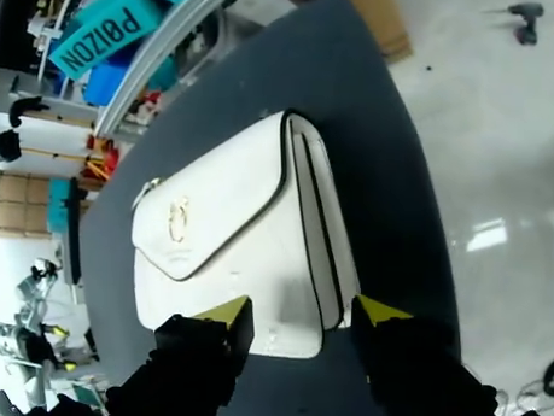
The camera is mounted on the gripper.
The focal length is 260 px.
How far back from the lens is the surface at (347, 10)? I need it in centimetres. 16.9
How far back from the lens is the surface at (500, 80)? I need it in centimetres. 56.1
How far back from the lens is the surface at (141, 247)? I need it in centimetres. 20.6
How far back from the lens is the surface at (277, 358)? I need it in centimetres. 18.5
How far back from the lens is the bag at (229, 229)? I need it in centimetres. 13.7
